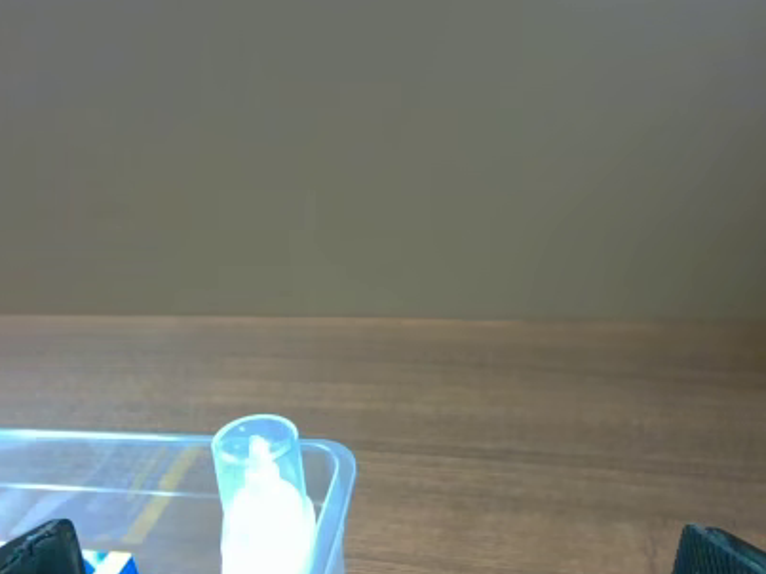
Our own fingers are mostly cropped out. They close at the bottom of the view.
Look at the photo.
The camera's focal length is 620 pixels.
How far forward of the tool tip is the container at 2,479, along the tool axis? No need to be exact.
~18 cm
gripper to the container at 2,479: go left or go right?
left
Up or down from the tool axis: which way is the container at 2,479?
down
